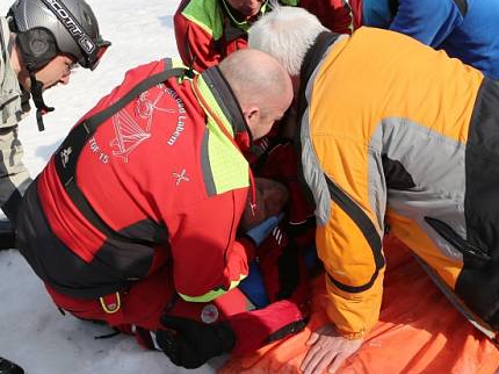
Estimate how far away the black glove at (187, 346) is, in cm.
257.2
